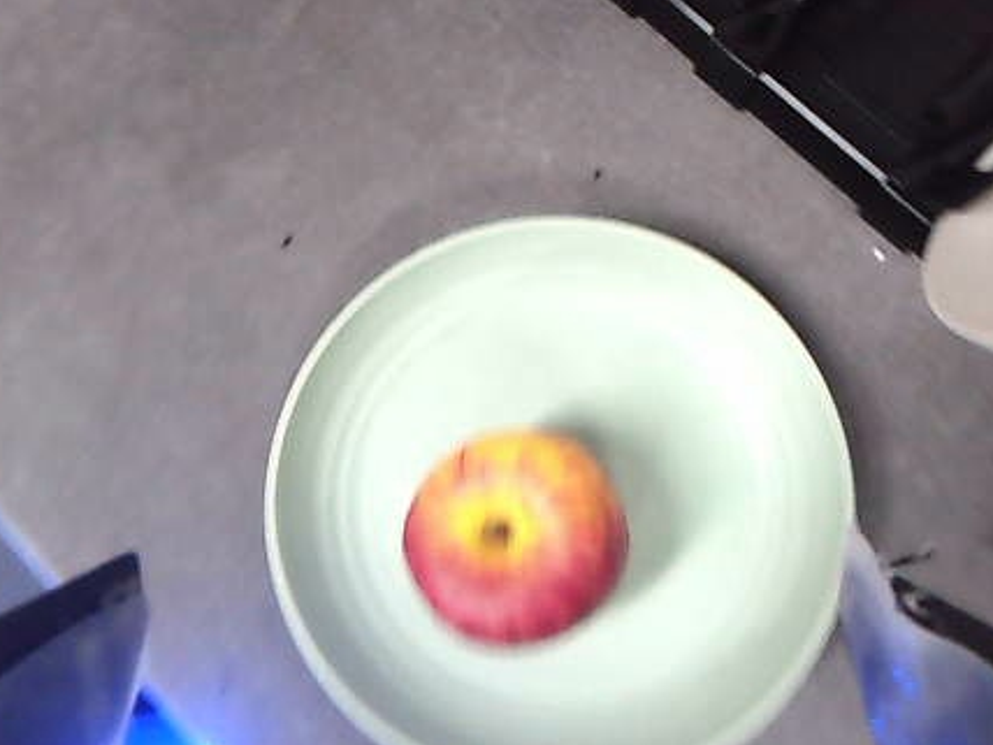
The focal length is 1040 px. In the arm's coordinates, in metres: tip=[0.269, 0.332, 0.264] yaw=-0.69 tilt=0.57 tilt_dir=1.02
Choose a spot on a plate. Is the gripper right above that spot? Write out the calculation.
Plate: at (718, 409)
Going straight down, the gripper lands at: (550, 588)
Error right in the picture: about 0.057 m
Error up in the picture: about 0.064 m
Picture right, in the arm's axes = (cos(yaw), sin(yaw)) = (cos(-0.69), sin(-0.69)) = (0.771, -0.637)
Picture up, in the arm's axes = (-sin(yaw), cos(yaw)) = (0.637, 0.771)
Move = error right * picture right + error up * picture up = 0.057 * (0.771, -0.637) + 0.064 * (0.637, 0.771) = (0.085, 0.013) m
Goal = tip + move = (0.269, 0.332) + (0.085, 0.013) = (0.354, 0.345) m
Distance to move = sqrt(0.085^2 + 0.013^2) = 0.086 m
Lined up (within 0.02 m)? 0.086 >= 0.02, so no
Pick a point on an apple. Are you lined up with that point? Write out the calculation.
Apple: at (518, 539)
Going straight down, the gripper lands at: (550, 588)
Error right in the picture: about -0.009 m
Error up in the picture: about 0.014 m
Picture right, in the arm's axes = (cos(yaw), sin(yaw)) = (cos(-0.69), sin(-0.69)) = (0.771, -0.637)
Picture up, in the arm's axes = (-sin(yaw), cos(yaw)) = (0.637, 0.771)
Move = error right * picture right + error up * picture up = -0.009 * (0.771, -0.637) + 0.014 * (0.637, 0.771) = (0.002, 0.017) m
Goal = tip + move = (0.269, 0.332) + (0.002, 0.017) = (0.271, 0.349) m
Distance to move = sqrt(0.002^2 + 0.017^2) = 0.017 m
Lined up (within 0.02 m)? 0.017 < 0.02, so yes
